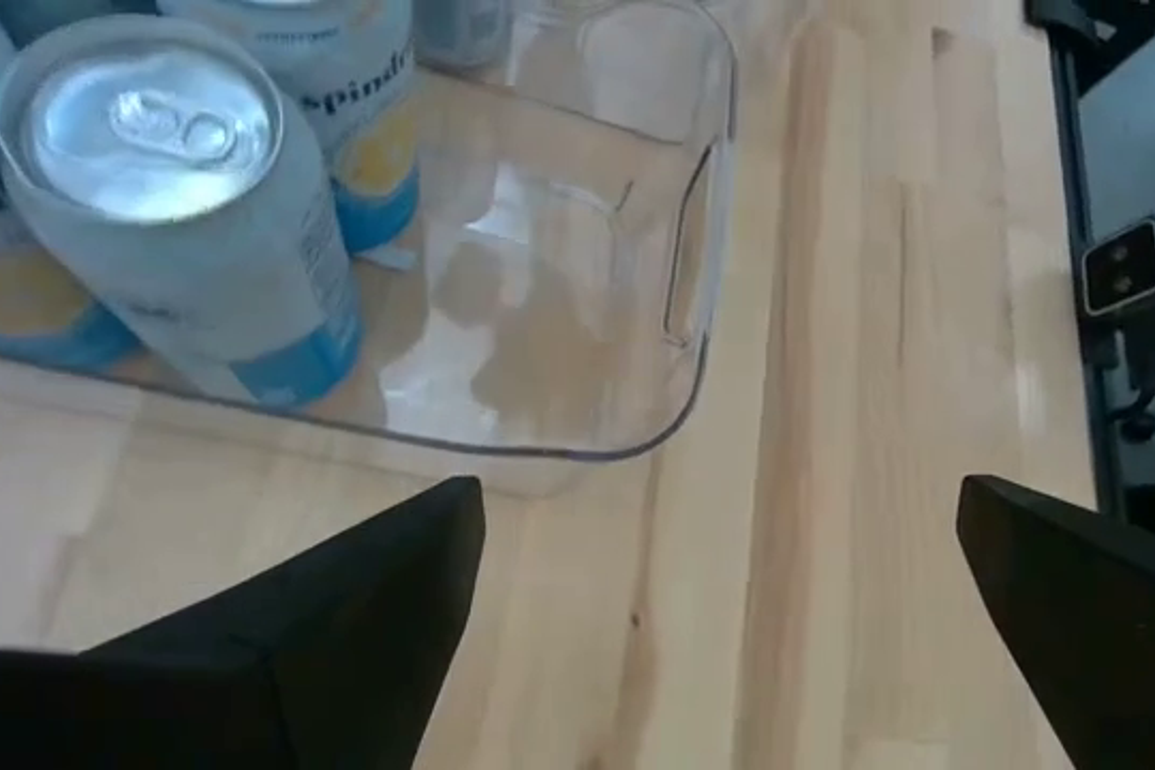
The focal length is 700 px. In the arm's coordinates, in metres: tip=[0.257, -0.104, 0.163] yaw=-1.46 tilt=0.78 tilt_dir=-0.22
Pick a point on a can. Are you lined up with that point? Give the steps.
Can: at (165, 167)
Where the gripper would land, going straight down: (548, 603)
Gap right in the image: about -0.108 m
Gap up in the image: about 0.077 m
Image right, in the arm's axes = (cos(yaw), sin(yaw)) = (cos(-1.46), sin(-1.46)) = (0.111, -0.994)
Image up, in the arm's axes = (-sin(yaw), cos(yaw)) = (0.994, 0.111)
Move = gap right * image right + gap up * image up = -0.108 * (0.111, -0.994) + 0.077 * (0.994, 0.111) = (0.065, 0.116) m
New position = tip + move = (0.257, -0.104) + (0.065, 0.116) = (0.322, 0.012) m
Distance to move = sqrt(0.065^2 + 0.116^2) = 0.133 m
Lined up (within 0.02 m)? 0.133 >= 0.02, so no
